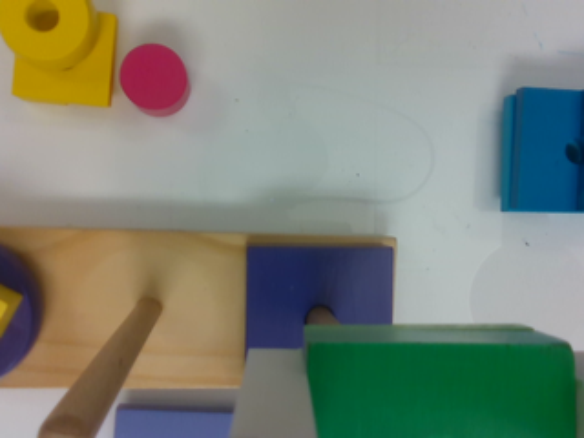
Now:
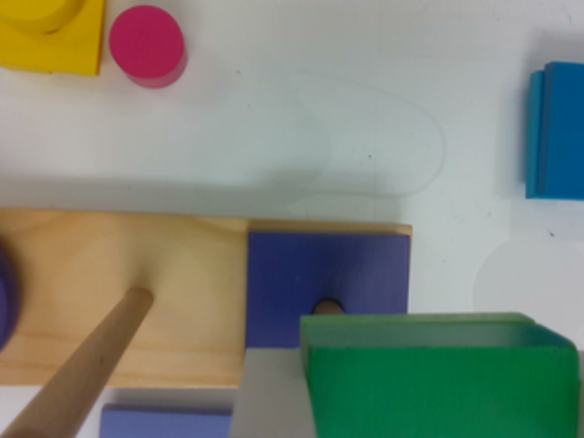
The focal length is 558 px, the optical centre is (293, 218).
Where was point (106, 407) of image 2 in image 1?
[121, 407]
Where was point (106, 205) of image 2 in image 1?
[118, 223]
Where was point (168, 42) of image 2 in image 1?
[173, 77]
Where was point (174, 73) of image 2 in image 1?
[179, 103]
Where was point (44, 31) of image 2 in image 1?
[62, 69]
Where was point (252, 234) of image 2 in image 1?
[251, 248]
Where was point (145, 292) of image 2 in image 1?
[154, 302]
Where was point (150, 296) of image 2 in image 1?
[159, 305]
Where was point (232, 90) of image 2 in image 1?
[231, 116]
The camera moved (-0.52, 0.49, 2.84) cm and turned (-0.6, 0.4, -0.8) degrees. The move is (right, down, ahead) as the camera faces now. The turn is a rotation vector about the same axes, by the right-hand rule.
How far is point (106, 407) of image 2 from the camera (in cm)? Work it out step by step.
Match in image 1: (121, 407)
Lens distortion: small
With the camera's turn undone = (121, 407) rotated by (0.6, -0.4, 0.8) degrees = (115, 398)
Disparity in x = 115 − 106 = 9 px, too small to triangulate
Estimated depth ≈ 29.0 cm
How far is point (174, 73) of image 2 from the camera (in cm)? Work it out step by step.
Match in image 1: (179, 103)
Lens distortion: small
With the camera's turn undone = (179, 103) rotated by (0.6, -0.4, 0.8) degrees = (176, 95)
Disparity in y = 95 − 73 = 22 px
Pixels from centre = 95 − 218 = -123 px
Depth = (focal length × move down − pixels from centre × move ahead) / disparity = (558 × 0.49 − (-123) × 2.84) / 22 = (273.42 − (-349.32)) / 22 = 622.74 / 22 = 28.3 cm
